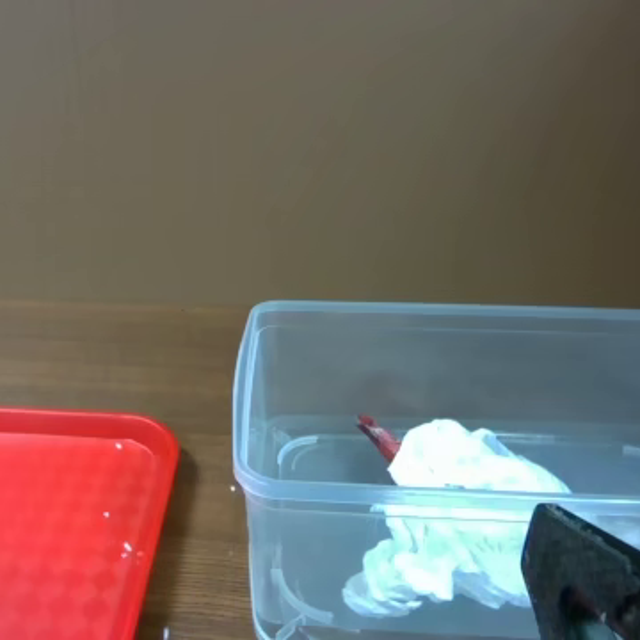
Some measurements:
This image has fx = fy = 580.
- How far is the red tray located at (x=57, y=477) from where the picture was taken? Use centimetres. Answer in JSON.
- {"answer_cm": 38.2}
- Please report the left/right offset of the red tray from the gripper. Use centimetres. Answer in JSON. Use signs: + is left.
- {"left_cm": 12.7}
